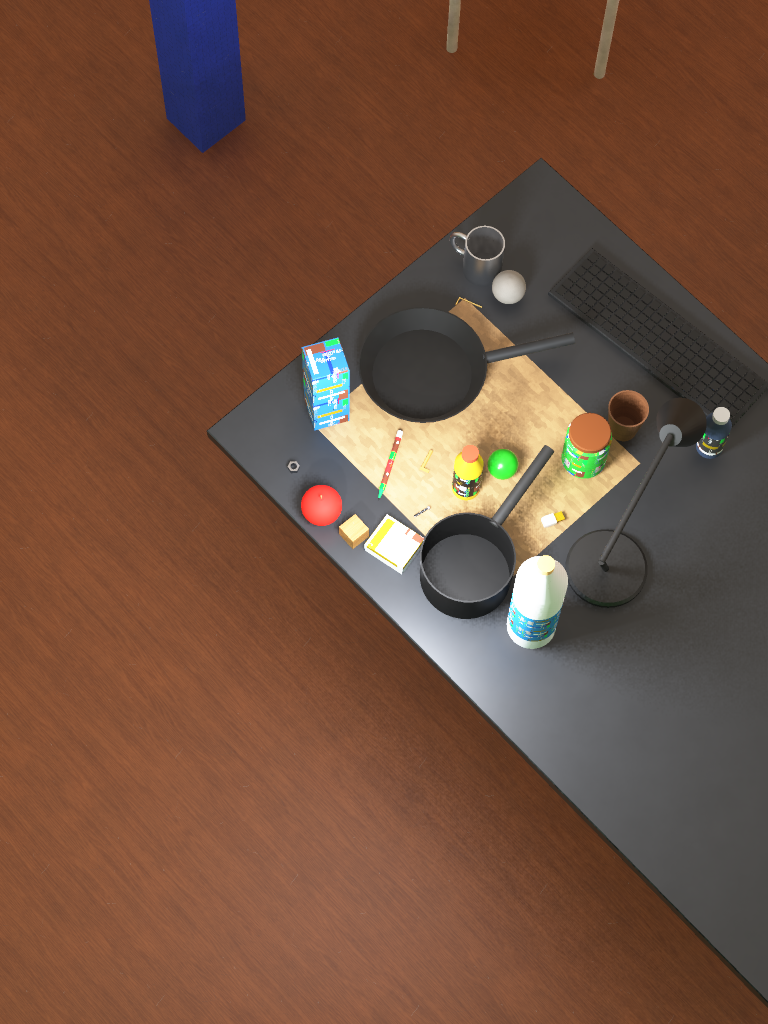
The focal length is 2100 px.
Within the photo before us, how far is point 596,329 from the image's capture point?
13.019ft

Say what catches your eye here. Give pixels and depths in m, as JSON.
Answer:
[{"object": "mug", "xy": [481, 254], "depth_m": 4.035}, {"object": "cube", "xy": [354, 531], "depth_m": 3.779}]

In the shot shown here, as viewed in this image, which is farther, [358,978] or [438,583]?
[358,978]

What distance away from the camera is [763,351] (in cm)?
502.5

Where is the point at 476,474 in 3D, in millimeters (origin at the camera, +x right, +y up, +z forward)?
(165, 67, 3744)

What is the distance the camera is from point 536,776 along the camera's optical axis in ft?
15.17

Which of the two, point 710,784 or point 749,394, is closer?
point 710,784

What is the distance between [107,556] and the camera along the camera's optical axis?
4804mm

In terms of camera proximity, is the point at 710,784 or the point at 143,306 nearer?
the point at 710,784

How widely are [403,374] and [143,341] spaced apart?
4.091 ft

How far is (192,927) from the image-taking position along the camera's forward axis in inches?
176.65

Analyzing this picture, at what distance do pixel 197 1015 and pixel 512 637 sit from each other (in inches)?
49.01

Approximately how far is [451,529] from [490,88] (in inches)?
73.76

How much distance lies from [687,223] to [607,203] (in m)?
0.20

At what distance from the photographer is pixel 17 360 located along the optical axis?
196.42 inches

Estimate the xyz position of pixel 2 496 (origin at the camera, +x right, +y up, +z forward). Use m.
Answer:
(-0.882, 0.036, 4.857)

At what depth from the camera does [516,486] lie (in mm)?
3742

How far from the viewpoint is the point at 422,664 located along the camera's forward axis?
15.475 ft
